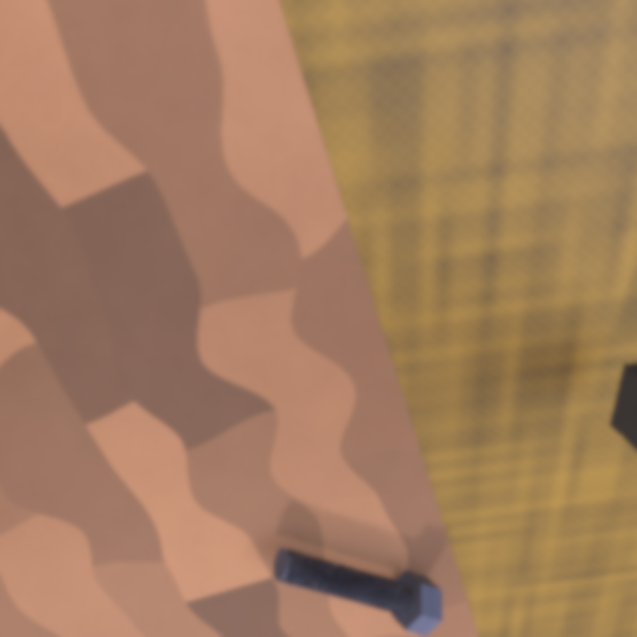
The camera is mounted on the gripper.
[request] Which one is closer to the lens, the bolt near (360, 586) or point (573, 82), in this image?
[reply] point (573, 82)
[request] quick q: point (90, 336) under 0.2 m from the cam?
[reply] yes
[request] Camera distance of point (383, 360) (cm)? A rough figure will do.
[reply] 10 cm
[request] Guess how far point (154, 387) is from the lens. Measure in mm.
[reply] 100 mm
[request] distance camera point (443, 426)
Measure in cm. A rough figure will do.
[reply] 12 cm
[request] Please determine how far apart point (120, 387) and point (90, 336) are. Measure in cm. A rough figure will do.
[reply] 1 cm
